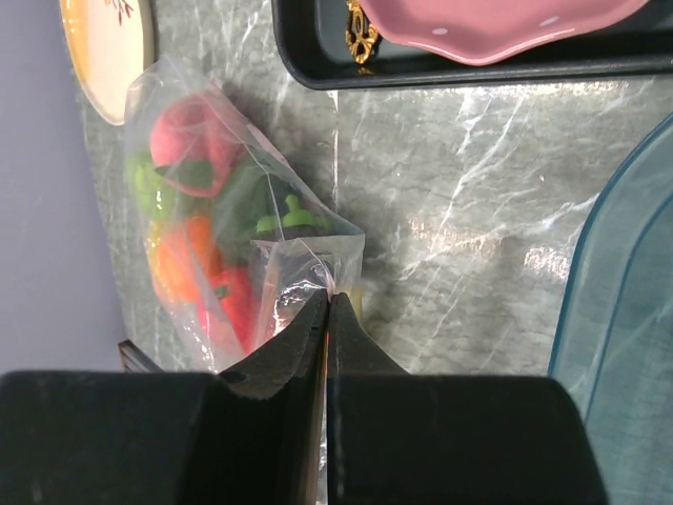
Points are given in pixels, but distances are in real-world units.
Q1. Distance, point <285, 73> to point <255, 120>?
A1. 5.2 cm

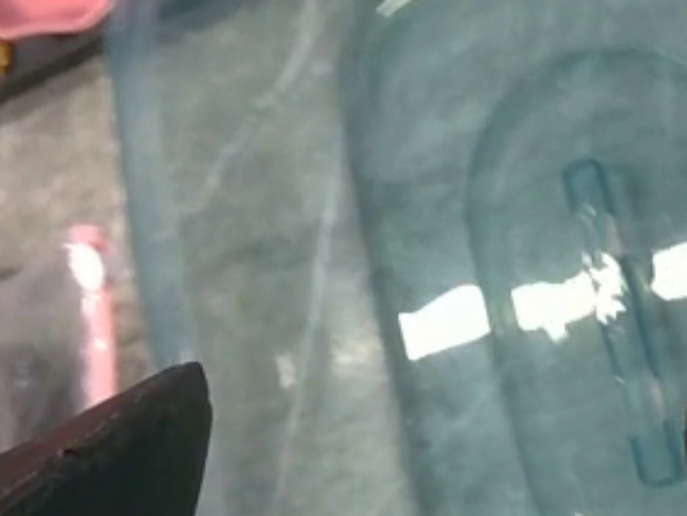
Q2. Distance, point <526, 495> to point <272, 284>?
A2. 12.8 cm

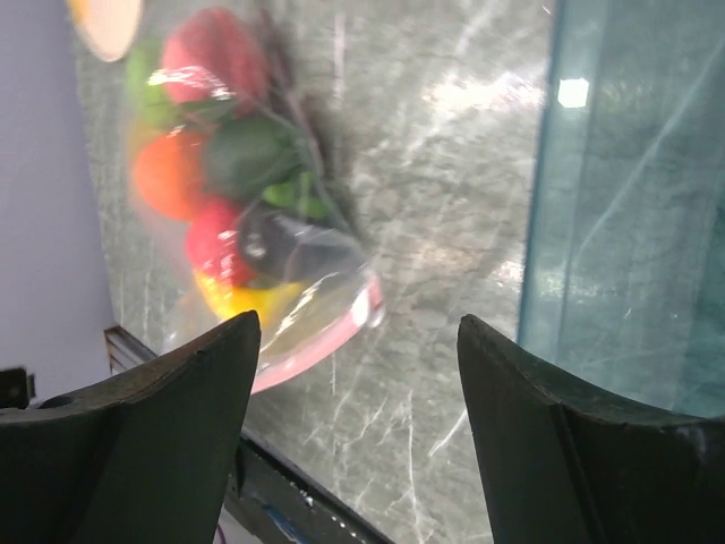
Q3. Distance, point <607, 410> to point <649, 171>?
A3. 15.9 cm

